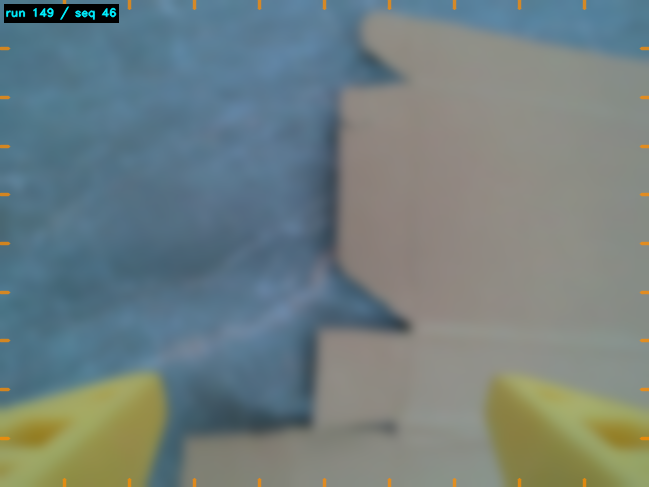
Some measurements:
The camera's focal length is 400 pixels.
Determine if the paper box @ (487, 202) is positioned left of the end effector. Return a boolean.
false

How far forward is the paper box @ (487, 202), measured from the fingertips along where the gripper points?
roughly 6 inches

